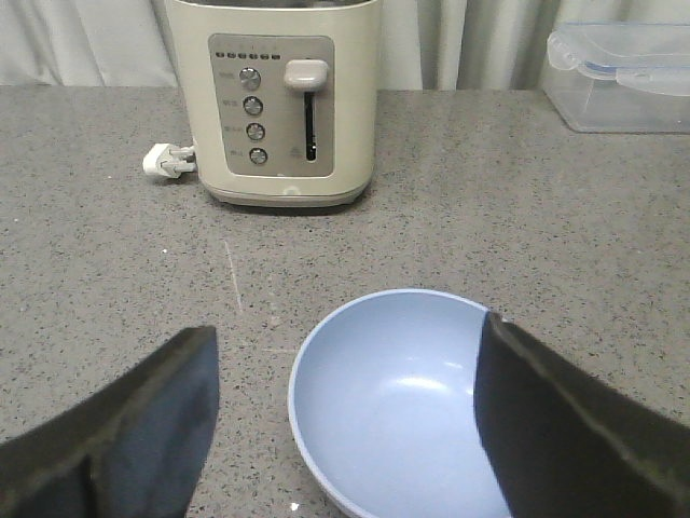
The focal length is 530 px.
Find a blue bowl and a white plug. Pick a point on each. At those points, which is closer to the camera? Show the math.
Blue bowl: at (382, 380), depth ≈ 31.3 cm
White plug: at (166, 159), depth ≈ 47.3 cm
Comparison: 31.3 < 47.3
Answer: blue bowl
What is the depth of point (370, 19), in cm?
35.5
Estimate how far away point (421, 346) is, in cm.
31.8
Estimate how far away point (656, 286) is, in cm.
39.4
